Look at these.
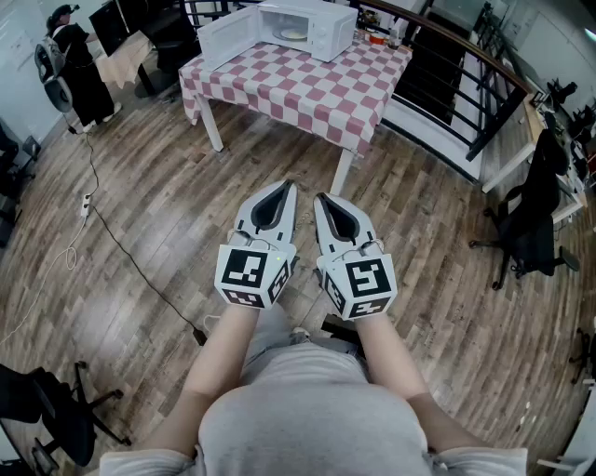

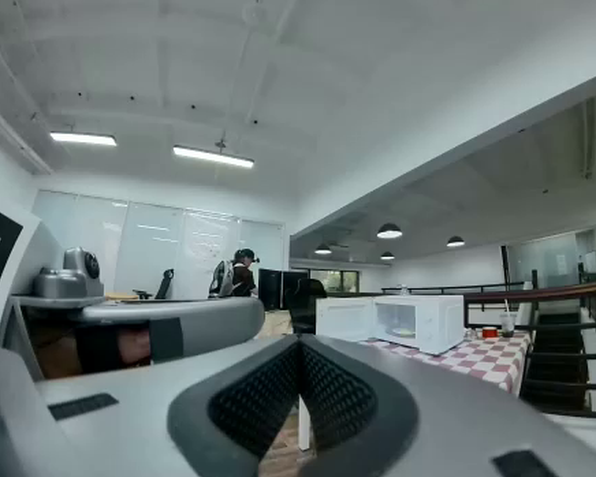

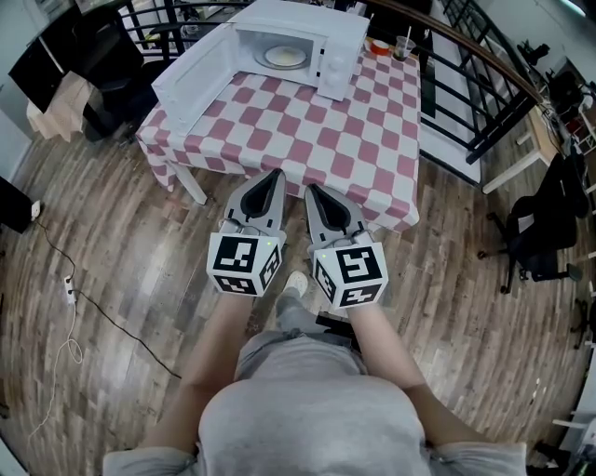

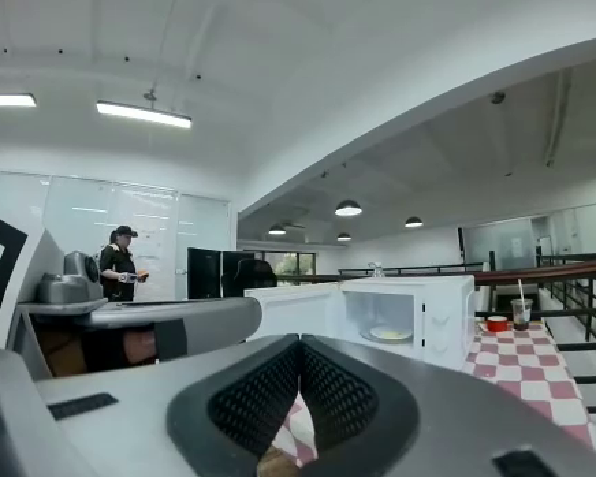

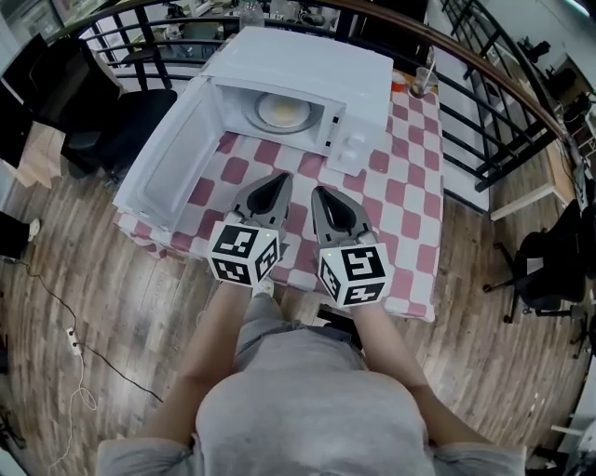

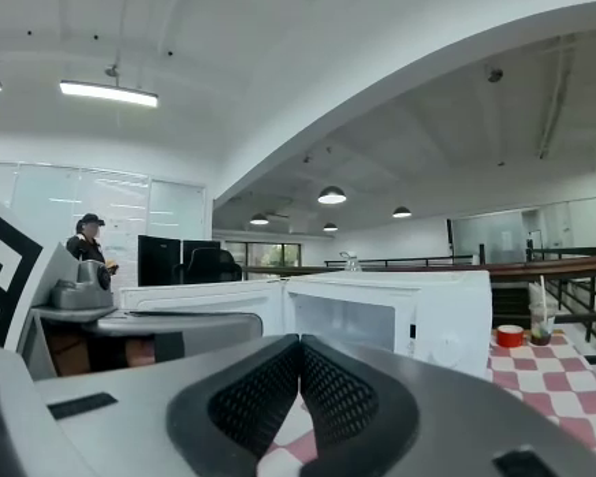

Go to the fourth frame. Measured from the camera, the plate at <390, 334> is 0.7 meters away.
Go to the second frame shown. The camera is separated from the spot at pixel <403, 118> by 1.9 meters.
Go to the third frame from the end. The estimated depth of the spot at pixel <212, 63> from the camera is 2.2 meters.
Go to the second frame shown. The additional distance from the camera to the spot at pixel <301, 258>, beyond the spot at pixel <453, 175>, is 2.7 meters.
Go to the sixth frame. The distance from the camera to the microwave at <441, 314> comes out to 0.2 meters.
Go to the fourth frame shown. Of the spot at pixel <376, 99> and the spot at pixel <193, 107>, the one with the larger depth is the spot at pixel <193, 107>.
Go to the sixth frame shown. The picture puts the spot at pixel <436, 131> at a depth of 3.2 meters.
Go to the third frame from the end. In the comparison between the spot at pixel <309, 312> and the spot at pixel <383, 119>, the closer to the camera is the spot at pixel <309, 312>.
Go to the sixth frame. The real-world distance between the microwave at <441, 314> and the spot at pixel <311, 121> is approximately 1.7 meters.
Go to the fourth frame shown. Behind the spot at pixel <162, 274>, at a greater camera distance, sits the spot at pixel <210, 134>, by 0.5 meters.
